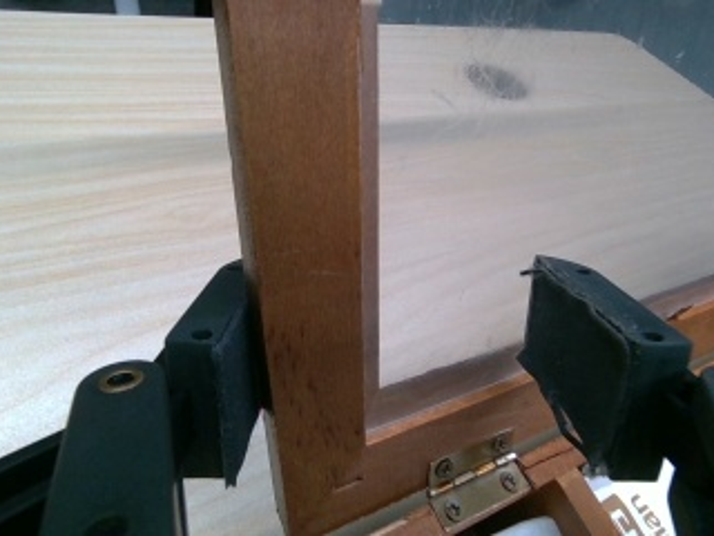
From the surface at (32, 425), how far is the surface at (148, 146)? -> Around 13.3 centimeters.
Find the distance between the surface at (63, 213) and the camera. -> Maybe 18.9 centimeters.
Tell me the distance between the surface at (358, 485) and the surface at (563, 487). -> I get 5.4 centimeters.
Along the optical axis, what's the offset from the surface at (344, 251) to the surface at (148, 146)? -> The surface at (148, 146) is 15.3 centimeters farther back.
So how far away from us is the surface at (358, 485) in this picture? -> Estimated at 8.6 centimeters.
